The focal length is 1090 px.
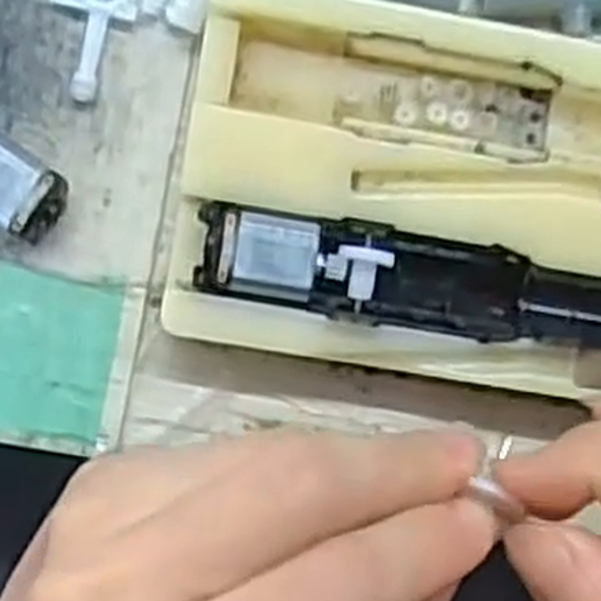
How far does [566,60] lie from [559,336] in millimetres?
69

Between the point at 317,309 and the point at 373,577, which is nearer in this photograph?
the point at 373,577

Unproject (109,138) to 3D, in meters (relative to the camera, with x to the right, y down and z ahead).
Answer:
(-0.049, -0.042, 0.289)

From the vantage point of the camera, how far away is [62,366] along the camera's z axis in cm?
28.7

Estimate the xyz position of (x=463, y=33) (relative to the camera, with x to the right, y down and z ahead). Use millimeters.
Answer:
(41, -66, 273)

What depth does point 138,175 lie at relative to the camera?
0.290m

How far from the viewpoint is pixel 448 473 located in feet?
0.658

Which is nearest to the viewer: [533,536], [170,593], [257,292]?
[170,593]

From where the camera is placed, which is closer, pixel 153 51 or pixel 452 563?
pixel 452 563

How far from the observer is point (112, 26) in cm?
28.8

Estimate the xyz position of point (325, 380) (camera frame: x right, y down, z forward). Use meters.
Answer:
(0.007, 0.021, 0.290)

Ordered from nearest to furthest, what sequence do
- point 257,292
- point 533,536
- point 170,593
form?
point 170,593 → point 533,536 → point 257,292

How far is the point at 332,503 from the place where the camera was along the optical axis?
0.182 m

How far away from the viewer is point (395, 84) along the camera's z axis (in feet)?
0.906

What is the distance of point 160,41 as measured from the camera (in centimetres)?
29.0

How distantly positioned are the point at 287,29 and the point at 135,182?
0.182ft

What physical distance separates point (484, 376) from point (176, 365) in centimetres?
8.1

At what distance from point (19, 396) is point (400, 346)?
0.100 metres

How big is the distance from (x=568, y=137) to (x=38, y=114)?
0.136 m

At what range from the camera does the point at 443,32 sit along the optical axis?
273 mm

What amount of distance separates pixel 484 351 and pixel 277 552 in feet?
0.360

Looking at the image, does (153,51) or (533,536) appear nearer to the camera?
(533,536)

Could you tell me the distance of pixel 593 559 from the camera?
193 millimetres
